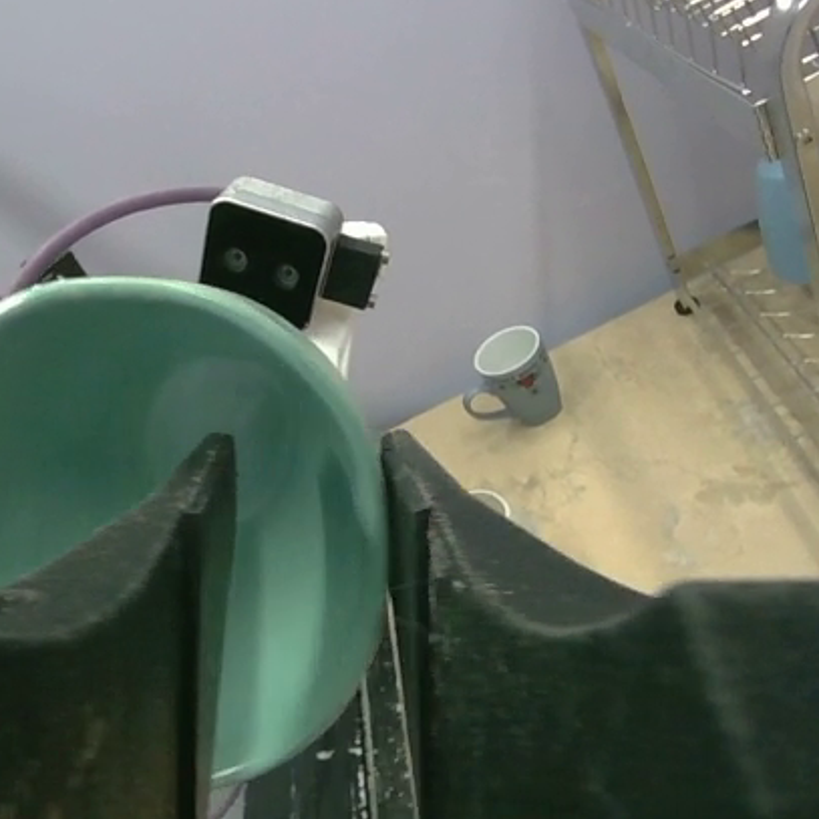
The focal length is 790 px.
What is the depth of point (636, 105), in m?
0.79
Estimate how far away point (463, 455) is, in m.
0.84
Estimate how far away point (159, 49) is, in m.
0.75
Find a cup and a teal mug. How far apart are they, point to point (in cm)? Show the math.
Cup: pixel (512, 363), depth ~ 79.4 cm
Teal mug: pixel (79, 389), depth ~ 15.5 cm
Offset in the image plane ~ 24.6 cm
Depth offset = 79.4 - 15.5 = 63.9 cm
Distance = sqrt(offset in the image plane**2 + depth offset**2) = sqrt(24.6**2 + 63.9**2) = 68.5 cm
